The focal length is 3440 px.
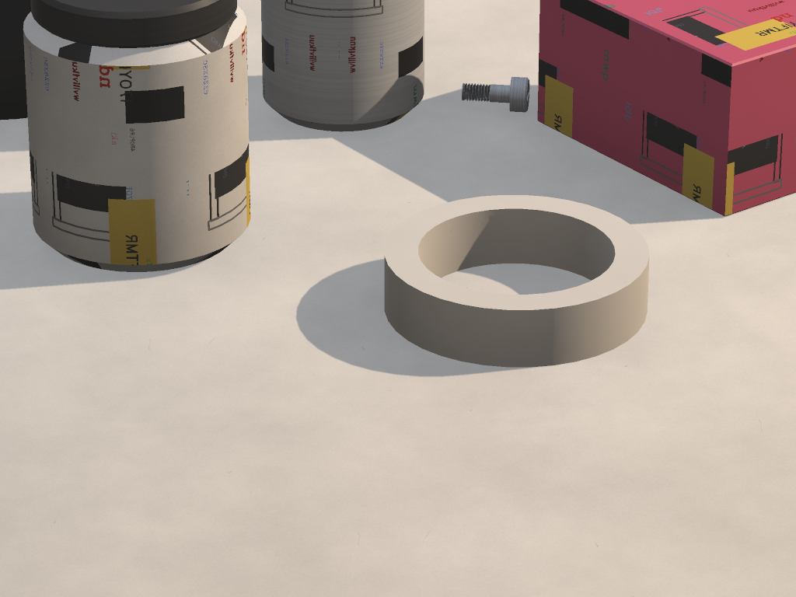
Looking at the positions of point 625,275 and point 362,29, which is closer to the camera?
point 625,275

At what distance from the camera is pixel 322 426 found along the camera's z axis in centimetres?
124.8

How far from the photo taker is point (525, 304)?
50.51 inches

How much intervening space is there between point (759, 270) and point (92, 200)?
0.868ft

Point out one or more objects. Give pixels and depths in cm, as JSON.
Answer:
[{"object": "bolt", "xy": [500, 93], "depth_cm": 149.9}]

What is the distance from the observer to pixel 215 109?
4.395 ft

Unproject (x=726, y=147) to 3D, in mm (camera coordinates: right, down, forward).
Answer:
(133, -61, 1394)

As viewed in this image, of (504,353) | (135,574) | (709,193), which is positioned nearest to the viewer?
(135,574)

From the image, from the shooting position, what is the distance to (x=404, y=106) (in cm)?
148.6

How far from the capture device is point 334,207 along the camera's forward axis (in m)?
1.416

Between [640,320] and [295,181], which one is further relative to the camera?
[295,181]

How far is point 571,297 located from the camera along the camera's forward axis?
1.288 m

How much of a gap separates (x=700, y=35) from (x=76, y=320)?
0.935ft

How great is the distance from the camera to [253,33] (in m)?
1.585

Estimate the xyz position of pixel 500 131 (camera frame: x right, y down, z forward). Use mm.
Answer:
(44, -72, 1485)

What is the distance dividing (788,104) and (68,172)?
29.7 cm

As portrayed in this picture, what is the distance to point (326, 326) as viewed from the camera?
1.319 m

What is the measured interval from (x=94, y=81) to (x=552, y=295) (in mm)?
195
